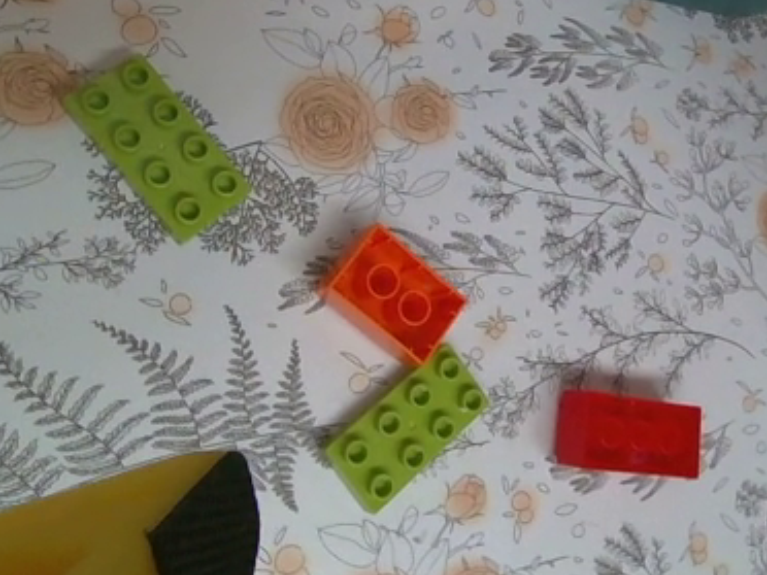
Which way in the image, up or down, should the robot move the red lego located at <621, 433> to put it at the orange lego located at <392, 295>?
Up.
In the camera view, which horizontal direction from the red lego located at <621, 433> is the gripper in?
Left.
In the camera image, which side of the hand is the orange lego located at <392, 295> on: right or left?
Left.
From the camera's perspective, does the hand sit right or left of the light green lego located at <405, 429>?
Right.
